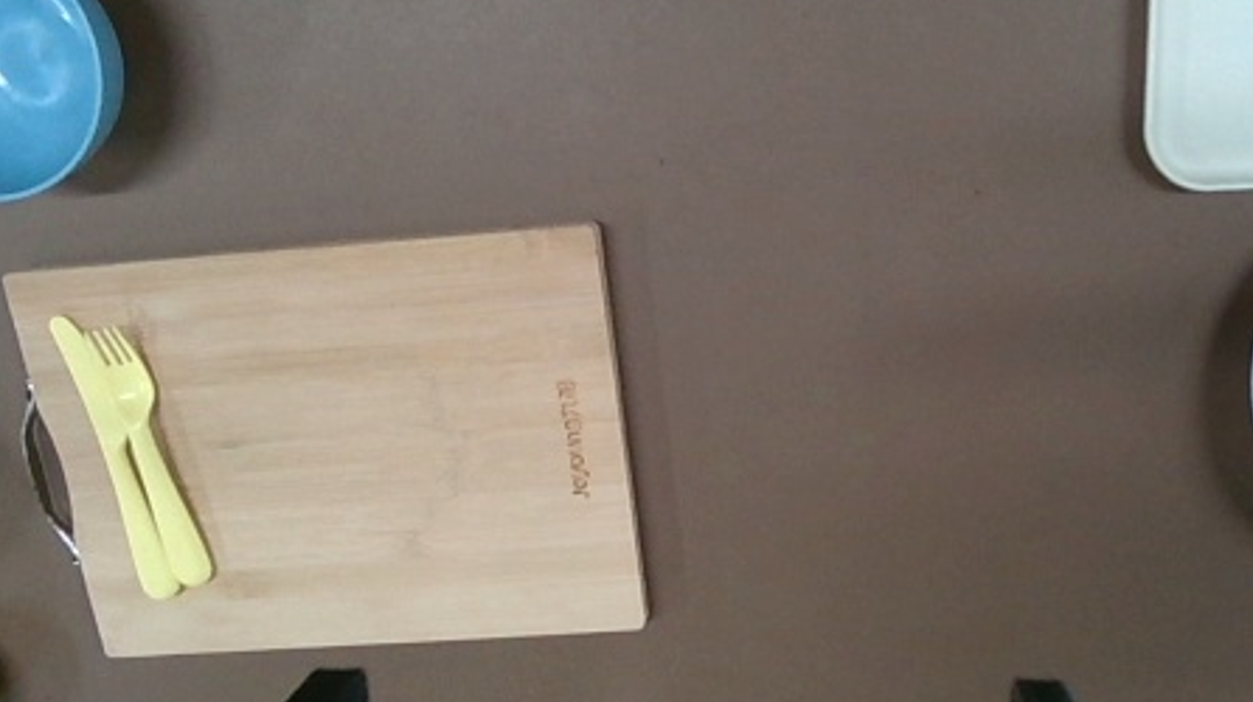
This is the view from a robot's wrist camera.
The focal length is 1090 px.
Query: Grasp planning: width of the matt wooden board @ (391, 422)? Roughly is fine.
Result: 322 millimeters
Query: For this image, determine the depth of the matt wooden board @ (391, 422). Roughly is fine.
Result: 605 millimeters
